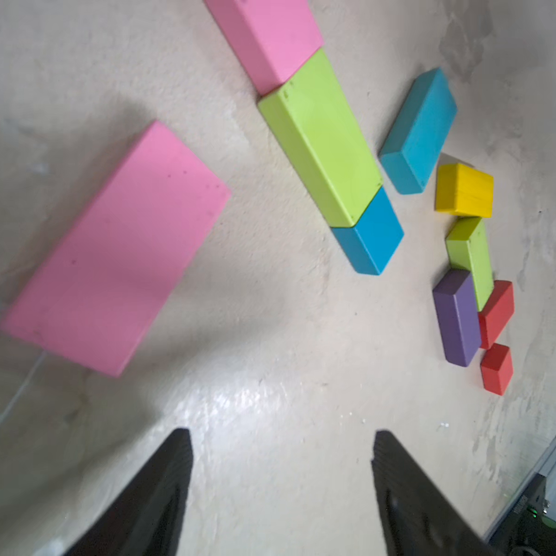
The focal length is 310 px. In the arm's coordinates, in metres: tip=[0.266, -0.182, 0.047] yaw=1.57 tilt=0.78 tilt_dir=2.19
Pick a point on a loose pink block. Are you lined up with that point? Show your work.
Loose pink block: at (115, 250)
Spot straight below the gripper: (237, 408)
Offset right in the picture ~ -0.043 m
Offset up in the picture ~ 0.056 m
Picture right, in the arm's axes = (cos(yaw), sin(yaw)) = (cos(1.57), sin(1.57)) = (0.001, 1.000)
Picture up, in the arm's axes = (-sin(yaw), cos(yaw)) = (-1.000, 0.001)
Move = offset right * picture right + offset up * picture up = -0.043 * (0.001, 1.000) + 0.056 * (-1.000, 0.001) = (-0.056, -0.043) m
New position = tip + move = (0.266, -0.182) + (-0.056, -0.043) = (0.210, -0.225) m
Distance to move = sqrt((-0.056)**2 + (-0.043)**2) = 0.071 m
Lined up (within 0.02 m)? 0.071 >= 0.02, so no
